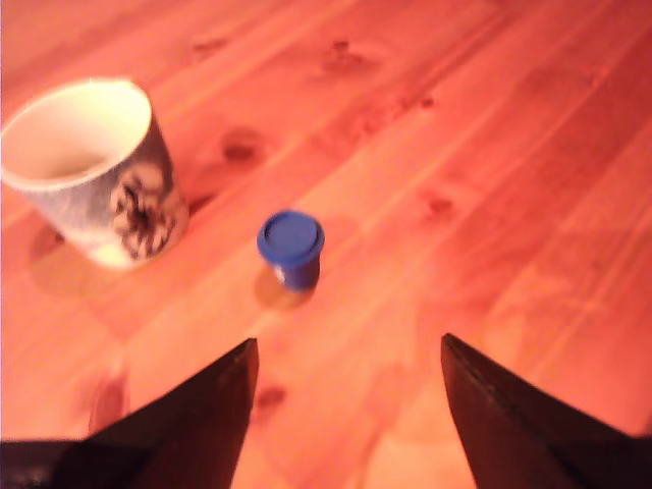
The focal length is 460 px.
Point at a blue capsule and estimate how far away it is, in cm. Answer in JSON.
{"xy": [290, 248], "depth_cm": 23.8}
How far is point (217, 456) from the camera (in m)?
0.098
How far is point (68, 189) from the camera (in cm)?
22.3
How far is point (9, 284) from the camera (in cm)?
28.9
